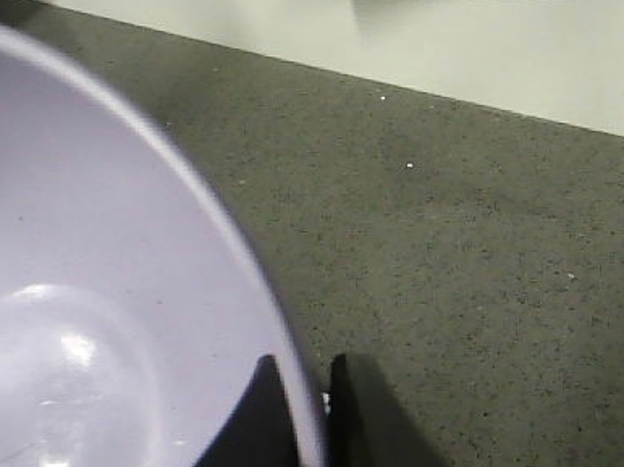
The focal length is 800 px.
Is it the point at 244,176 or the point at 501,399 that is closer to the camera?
the point at 501,399

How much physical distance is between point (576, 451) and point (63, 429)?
0.345 metres

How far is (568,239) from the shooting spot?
0.531 meters

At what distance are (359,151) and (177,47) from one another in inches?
10.32

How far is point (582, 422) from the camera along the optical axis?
0.444m

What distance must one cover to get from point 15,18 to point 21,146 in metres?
0.851

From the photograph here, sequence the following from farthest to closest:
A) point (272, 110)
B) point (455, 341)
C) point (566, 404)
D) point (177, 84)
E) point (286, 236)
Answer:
point (177, 84), point (272, 110), point (286, 236), point (455, 341), point (566, 404)

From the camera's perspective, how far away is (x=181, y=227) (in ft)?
0.442

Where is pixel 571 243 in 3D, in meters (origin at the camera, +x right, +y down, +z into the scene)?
(0.172, 0.006, 0.528)

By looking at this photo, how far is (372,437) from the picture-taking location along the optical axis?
9.1 centimetres

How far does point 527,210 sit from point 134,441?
1.460 ft

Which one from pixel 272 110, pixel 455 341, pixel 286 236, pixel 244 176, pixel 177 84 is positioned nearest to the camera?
pixel 455 341

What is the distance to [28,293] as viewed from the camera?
15.8cm

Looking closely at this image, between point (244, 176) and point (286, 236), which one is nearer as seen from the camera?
point (286, 236)

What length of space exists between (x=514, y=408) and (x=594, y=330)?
0.072 meters

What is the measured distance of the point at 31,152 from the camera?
137mm

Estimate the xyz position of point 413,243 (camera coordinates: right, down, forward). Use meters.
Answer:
(0.071, 0.007, 0.557)

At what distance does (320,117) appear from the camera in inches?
26.51

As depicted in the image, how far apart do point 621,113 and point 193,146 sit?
13.47 inches

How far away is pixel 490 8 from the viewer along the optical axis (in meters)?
0.571

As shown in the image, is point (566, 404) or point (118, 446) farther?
point (566, 404)

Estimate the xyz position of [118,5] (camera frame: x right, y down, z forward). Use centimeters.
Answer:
(-20.1, -23.9, 83.5)

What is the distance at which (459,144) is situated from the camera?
2.018 feet
